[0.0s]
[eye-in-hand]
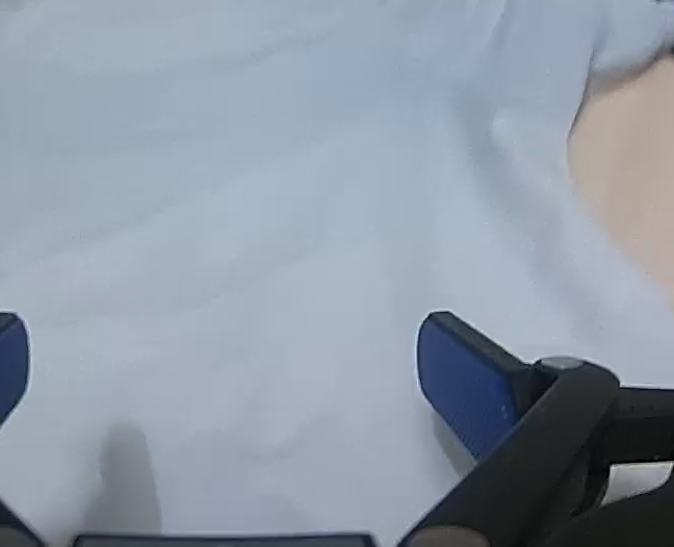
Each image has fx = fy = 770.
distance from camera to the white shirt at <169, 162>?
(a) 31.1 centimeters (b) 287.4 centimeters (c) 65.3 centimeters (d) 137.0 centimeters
a
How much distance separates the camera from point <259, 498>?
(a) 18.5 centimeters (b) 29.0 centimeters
a
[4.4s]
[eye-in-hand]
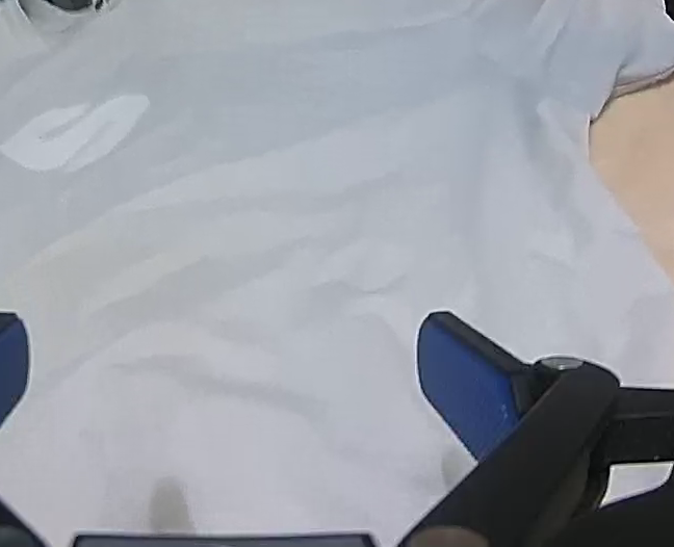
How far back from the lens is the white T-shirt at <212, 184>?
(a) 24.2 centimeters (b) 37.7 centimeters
b
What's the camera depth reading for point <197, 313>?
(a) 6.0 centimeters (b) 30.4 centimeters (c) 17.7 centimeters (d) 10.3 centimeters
b
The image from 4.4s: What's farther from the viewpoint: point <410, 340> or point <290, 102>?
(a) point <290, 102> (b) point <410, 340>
a
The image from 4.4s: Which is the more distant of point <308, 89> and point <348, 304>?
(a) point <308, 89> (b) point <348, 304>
a
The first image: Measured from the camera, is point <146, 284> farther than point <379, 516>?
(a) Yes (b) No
a
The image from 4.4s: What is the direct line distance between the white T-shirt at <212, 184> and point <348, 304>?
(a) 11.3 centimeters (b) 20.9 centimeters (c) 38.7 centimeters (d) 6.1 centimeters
a
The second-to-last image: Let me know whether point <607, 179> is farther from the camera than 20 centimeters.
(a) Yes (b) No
a
